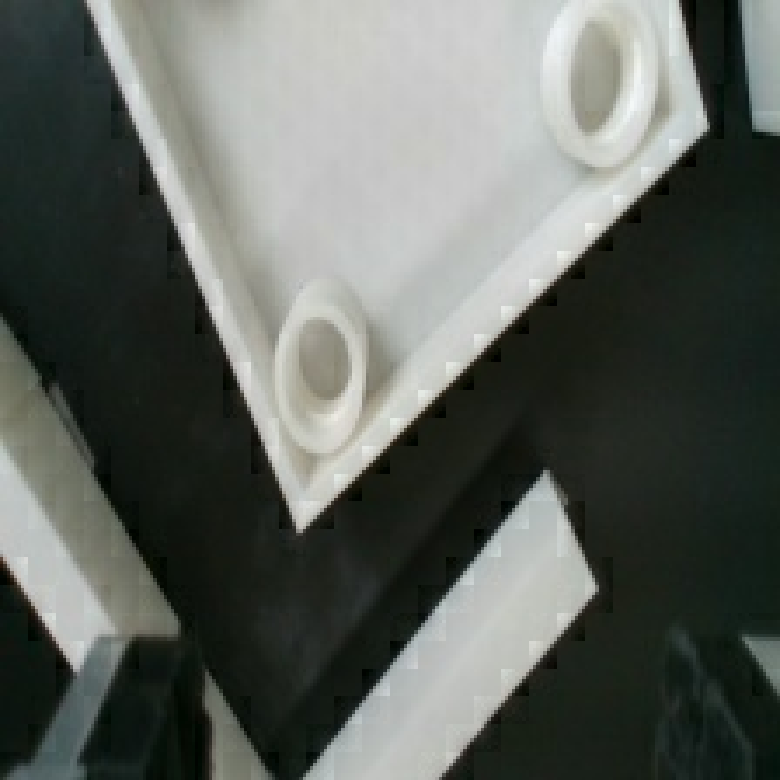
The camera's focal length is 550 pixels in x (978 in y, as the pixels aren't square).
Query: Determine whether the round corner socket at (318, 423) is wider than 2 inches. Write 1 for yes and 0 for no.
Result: 0
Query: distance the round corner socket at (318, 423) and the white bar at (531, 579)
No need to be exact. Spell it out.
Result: four inches
